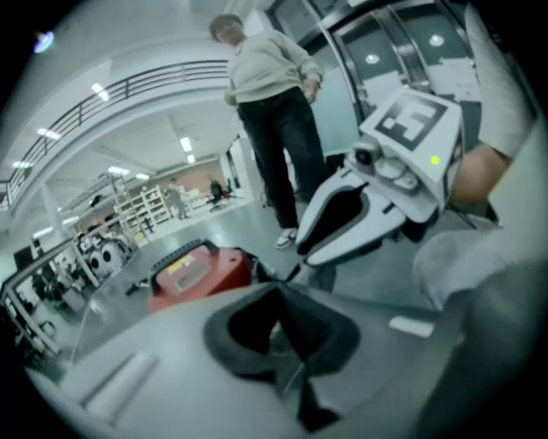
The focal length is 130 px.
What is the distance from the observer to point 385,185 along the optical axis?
3.59 inches

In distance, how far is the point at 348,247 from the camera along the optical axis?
101mm

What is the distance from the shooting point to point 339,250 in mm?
106

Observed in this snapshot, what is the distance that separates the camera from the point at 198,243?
0.21 metres

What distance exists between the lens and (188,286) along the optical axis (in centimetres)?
15.6

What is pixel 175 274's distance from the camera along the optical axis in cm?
19.3

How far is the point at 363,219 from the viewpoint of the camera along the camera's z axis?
0.326ft

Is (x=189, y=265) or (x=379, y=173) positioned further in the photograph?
(x=189, y=265)

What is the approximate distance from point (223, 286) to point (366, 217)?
184mm

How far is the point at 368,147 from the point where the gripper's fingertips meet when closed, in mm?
141

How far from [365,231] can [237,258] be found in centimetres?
18.3

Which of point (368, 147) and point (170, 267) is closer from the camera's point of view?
point (368, 147)

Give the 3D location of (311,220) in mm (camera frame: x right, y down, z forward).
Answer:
(40, 1, 143)

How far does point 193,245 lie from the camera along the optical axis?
8.07 inches

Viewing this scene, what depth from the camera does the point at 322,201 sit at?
14.5 centimetres

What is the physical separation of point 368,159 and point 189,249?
10.93 inches

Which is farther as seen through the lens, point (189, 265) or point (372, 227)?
point (189, 265)

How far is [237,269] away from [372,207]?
0.18m

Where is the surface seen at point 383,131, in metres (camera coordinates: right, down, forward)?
(0.096, -0.079, 0.081)

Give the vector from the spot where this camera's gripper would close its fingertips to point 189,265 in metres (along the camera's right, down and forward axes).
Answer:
(-0.175, 0.036, 0.105)

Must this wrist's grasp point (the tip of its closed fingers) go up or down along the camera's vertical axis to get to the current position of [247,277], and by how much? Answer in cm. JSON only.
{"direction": "down", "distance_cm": 3.6}

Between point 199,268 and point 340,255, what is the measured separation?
21.9 cm

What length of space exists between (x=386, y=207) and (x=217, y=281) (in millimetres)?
210

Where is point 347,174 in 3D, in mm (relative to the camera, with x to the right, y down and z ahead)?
(84, -53, 136)

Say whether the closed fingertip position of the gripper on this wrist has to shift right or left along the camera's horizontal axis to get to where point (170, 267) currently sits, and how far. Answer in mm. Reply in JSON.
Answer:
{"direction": "left", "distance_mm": 237}
